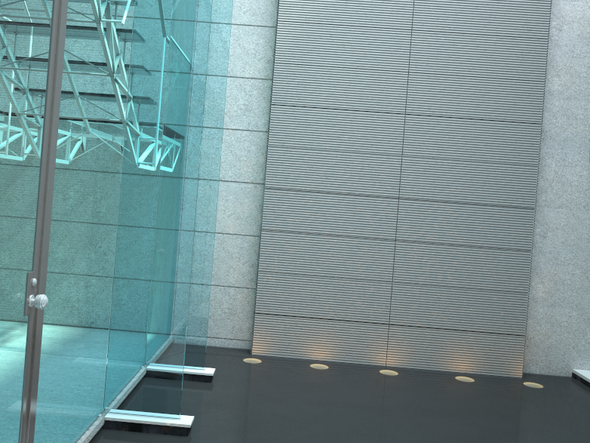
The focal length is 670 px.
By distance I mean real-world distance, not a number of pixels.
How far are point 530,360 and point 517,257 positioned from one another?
2.73 ft

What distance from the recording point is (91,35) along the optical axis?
2585mm

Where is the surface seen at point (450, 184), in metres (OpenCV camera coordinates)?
(1.14, -0.27, 4.95)

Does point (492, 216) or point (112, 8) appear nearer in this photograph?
point (112, 8)

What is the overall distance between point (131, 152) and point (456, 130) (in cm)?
265

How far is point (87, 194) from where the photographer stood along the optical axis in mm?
2719

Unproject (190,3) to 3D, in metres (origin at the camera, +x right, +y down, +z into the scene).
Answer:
(-0.51, -1.06, 3.21)

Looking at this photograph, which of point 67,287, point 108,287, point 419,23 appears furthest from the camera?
point 419,23

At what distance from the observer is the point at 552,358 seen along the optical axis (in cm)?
520

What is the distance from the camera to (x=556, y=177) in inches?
203

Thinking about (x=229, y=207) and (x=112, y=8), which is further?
(x=229, y=207)

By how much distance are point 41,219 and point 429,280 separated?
3340 mm

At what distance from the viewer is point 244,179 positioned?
513 centimetres

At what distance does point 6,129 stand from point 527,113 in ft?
13.1

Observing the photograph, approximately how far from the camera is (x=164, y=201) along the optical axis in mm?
3238

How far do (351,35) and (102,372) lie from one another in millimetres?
3031

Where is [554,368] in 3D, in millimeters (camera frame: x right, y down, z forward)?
(1956, 1110, 5198)

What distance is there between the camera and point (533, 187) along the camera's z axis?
4969 millimetres

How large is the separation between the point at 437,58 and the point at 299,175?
1.33 m

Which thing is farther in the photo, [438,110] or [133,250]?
[438,110]

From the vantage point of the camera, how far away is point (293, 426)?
3.50 m

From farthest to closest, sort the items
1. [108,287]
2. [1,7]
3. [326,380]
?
1. [326,380]
2. [108,287]
3. [1,7]

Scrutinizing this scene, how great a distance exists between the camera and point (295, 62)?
493 centimetres
